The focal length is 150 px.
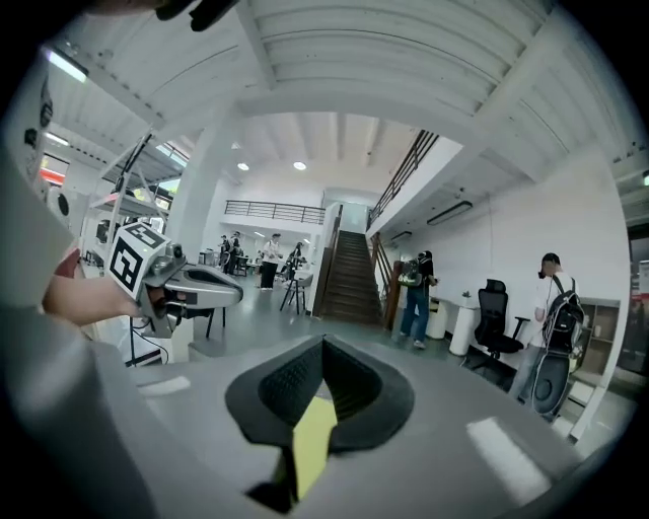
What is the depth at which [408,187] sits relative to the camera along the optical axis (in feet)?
8.020

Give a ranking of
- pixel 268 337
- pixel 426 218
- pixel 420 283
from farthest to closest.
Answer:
pixel 426 218, pixel 420 283, pixel 268 337

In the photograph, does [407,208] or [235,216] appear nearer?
[407,208]

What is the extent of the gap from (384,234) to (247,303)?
448.1 cm

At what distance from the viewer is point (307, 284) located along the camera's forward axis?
2773 mm

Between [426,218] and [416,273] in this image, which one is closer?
[416,273]

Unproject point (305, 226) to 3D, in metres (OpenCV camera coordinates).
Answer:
(-0.738, -1.321, 5.870)

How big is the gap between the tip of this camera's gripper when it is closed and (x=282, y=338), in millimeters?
1889

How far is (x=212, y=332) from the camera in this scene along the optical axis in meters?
1.359

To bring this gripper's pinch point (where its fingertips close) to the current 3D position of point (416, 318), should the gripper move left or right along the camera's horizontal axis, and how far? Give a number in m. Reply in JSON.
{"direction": "right", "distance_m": 1.504}

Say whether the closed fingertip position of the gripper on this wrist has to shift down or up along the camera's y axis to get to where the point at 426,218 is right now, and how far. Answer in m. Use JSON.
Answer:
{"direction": "up", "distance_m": 1.068}

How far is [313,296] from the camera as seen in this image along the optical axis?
8.930ft

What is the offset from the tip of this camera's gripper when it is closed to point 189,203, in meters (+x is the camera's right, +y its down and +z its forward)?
(-1.021, -0.488, 0.793)

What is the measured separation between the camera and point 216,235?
580.1cm

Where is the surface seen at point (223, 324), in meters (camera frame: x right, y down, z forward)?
(-1.216, 0.778, 1.572)

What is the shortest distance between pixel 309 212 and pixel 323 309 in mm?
4102

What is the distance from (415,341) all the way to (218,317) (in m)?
2.884

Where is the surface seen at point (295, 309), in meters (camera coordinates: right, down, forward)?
(-0.569, 0.967, 2.895)

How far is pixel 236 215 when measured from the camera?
19.185 ft

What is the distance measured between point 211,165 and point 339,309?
292.0 centimetres

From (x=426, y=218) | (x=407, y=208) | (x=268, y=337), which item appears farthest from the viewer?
(x=426, y=218)

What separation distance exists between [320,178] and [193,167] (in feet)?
18.865

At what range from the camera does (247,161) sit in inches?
231.10

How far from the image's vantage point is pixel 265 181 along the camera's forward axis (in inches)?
233.27

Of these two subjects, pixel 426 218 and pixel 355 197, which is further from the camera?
pixel 355 197

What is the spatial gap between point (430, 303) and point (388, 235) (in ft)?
9.859

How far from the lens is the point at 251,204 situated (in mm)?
5825
